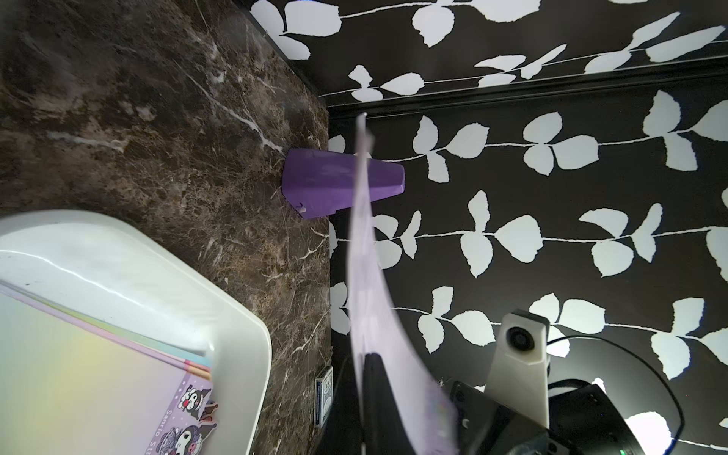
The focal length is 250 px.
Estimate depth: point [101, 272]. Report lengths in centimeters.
18

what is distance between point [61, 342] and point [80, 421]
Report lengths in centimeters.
5

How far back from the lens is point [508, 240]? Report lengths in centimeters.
62

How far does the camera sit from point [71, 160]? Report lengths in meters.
0.17

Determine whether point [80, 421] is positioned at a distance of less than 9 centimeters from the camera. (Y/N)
N

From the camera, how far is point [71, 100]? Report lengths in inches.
7

